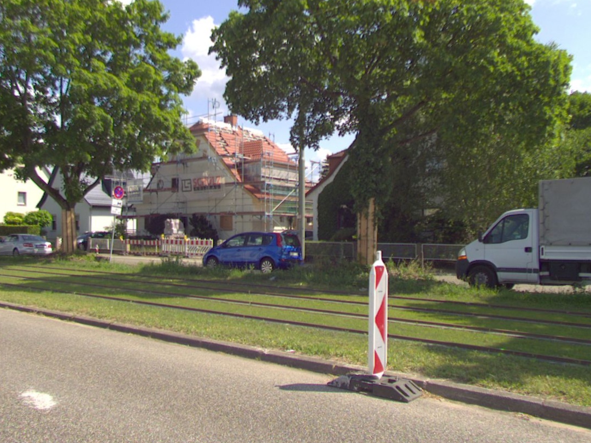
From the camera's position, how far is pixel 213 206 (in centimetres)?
3924

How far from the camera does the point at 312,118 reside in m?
21.5

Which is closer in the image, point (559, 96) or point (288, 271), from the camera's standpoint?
point (559, 96)

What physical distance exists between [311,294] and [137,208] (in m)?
33.6

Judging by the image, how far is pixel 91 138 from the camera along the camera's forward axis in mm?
25758

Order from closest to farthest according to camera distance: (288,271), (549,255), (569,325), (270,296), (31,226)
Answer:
1. (569,325)
2. (270,296)
3. (549,255)
4. (288,271)
5. (31,226)

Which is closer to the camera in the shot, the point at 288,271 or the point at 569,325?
the point at 569,325

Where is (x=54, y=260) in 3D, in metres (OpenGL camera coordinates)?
(-11.47, -1.83, -24.96)

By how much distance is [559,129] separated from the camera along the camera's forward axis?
14617 mm

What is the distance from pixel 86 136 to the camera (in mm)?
23742

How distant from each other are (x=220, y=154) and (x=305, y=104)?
2141 cm

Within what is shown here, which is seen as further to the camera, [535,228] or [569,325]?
[535,228]

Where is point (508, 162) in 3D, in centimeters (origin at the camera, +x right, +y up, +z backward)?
(779, 213, -2114)

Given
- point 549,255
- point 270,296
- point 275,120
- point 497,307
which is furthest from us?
point 275,120

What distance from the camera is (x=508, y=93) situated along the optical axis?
15.4 meters

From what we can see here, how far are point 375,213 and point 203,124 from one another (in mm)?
27457

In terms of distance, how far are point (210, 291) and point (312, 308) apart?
3.78 metres

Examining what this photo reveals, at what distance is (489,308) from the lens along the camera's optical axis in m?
11.4

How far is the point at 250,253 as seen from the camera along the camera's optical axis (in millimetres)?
19261

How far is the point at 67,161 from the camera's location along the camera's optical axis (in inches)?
899

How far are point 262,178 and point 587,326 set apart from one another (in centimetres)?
2968

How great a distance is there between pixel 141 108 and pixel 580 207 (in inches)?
731

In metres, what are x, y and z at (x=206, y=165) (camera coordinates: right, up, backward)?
(-6.59, 4.03, -39.75)
